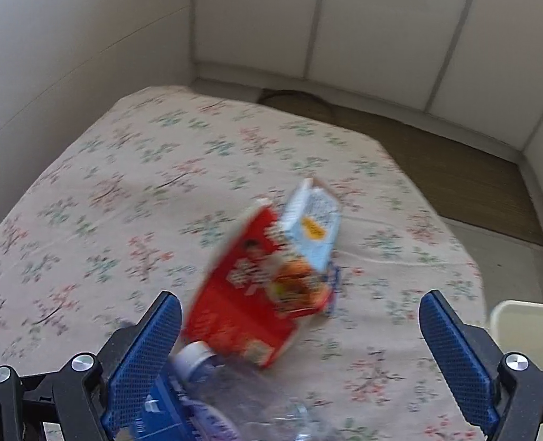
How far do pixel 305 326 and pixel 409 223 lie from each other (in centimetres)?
19.8

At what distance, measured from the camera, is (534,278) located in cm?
63.7

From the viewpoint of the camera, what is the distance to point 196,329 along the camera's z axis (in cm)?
25.3

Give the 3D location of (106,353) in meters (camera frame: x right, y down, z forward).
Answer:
(-0.046, 0.036, 0.076)

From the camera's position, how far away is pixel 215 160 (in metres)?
0.41

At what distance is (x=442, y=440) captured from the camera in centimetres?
21.6

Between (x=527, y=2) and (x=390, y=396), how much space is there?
39.08 inches

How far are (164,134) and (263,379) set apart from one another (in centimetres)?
34.5

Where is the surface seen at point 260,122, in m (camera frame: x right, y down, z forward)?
(-0.017, -0.143, 0.461)

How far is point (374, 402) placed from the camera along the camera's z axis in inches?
9.65

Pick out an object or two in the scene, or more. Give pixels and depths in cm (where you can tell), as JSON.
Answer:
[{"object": "dark blue carton", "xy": [173, 440], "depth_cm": 17.3}, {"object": "crushed clear plastic bottle", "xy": [302, 440]}, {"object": "bench", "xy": [102, 203], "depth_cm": 35.7}, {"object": "red snack bag", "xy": [250, 292], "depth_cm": 25.4}, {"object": "light blue carton", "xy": [315, 226], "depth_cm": 30.1}]

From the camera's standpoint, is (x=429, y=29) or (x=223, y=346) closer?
(x=223, y=346)

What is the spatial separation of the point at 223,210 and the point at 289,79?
2.530ft

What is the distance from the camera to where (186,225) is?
35.0 centimetres

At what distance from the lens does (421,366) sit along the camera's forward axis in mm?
266

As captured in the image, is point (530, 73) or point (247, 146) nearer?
point (247, 146)

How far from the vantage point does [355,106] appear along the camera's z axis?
99.7cm

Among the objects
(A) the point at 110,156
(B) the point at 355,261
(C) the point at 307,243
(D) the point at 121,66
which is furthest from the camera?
(D) the point at 121,66
